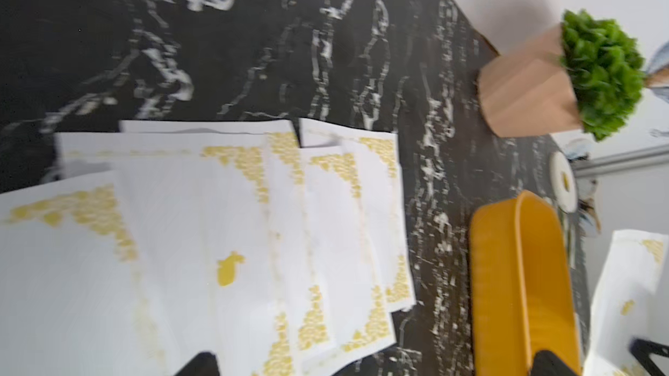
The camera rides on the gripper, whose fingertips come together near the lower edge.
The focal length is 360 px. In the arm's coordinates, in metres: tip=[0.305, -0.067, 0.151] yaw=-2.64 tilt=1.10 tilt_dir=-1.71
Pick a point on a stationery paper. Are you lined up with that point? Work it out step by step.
Stationery paper: at (24, 342)
Spot straight below the gripper: (172, 338)
Gap right in the picture: about -0.053 m
Gap up in the picture: about 0.002 m
Picture right, in the arm's axes = (cos(yaw), sin(yaw)) = (cos(-2.64), sin(-2.64)) = (-0.877, -0.481)
Picture up, in the arm's axes = (-sin(yaw), cos(yaw)) = (0.481, -0.877)
Move = gap right * picture right + gap up * picture up = -0.053 * (-0.877, -0.481) + 0.002 * (0.481, -0.877) = (0.047, 0.024) m
New position = tip + move = (0.305, -0.067) + (0.047, 0.024) = (0.352, -0.043) m
Length of the move = sqrt(0.047^2 + 0.024^2) = 0.053 m
Lined up (within 0.02 m)? 0.053 >= 0.02, so no
